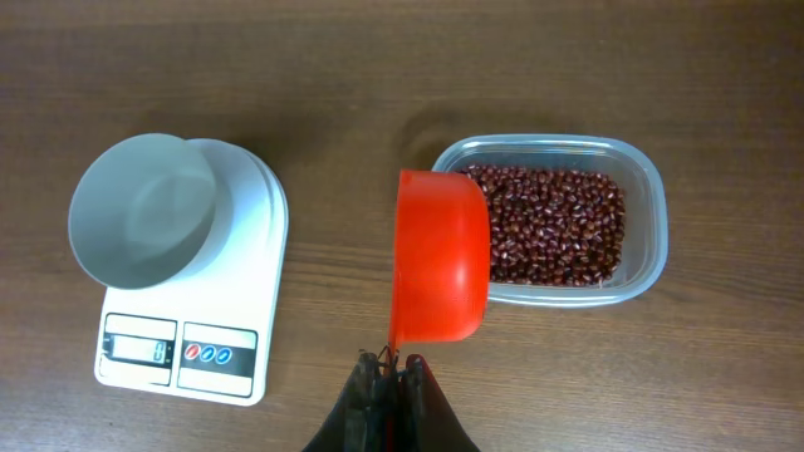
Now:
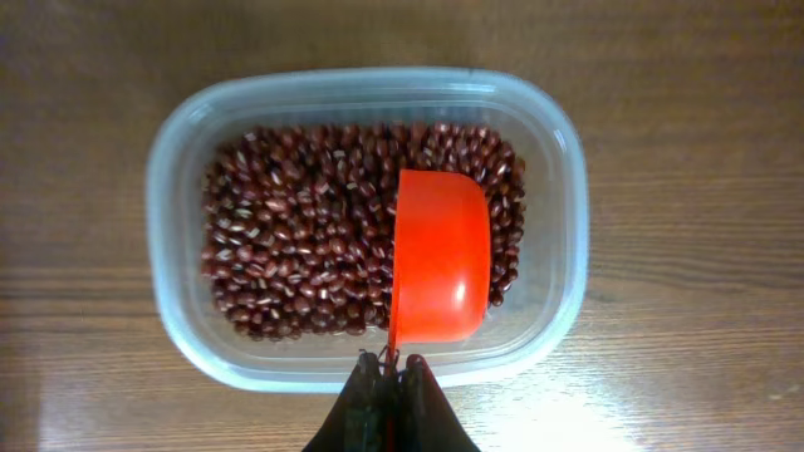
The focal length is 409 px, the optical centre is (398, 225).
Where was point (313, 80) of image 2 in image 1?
[516, 138]
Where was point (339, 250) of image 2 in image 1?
[517, 230]
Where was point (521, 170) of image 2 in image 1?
[623, 196]
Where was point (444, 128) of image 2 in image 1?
[575, 172]
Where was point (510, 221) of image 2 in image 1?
[615, 227]
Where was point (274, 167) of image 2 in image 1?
[483, 183]
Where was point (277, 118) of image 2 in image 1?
[489, 158]
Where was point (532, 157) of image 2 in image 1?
[629, 187]
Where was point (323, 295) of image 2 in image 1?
[504, 256]
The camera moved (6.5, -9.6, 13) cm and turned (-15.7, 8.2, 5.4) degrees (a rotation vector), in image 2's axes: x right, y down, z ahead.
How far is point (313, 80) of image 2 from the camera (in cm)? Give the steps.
Same point in image 1: (516, 138)
Lens distortion: small
Without the rotation = (516, 138) rotated by (15.7, -8.2, -5.4) degrees = (449, 6)
Shift in x = 449 − 313 = 136 px
Pixels from centre = 449 − 398 = 51 px
Depth = (focal length × move right − pixels from centre × move ahead) ÷ shift = (409 × 6.5 − 51 × 13) ÷ 136 = (2658.5 − 663) ÷ 136 = 1995.5 ÷ 136 = 14.7 cm
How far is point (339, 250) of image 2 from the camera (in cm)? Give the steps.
Same point in image 1: (517, 230)
Lens distortion: small
Without the rotation = (517, 230) rotated by (15.7, -8.2, -5.4) degrees = (453, 108)
Shift in y = 108 − 250 = -142 px
Pixels from centre = 108 − 225 = -117 px
Depth = (focal length × move down − pixels from centre × move ahead) ÷ shift = (409 × (-9.6) − (-117) × 13) ÷ (-142) = (-3926.4 − (-1521)) ÷ (-142) = -2405.4 ÷ (-142) = 16.9 cm
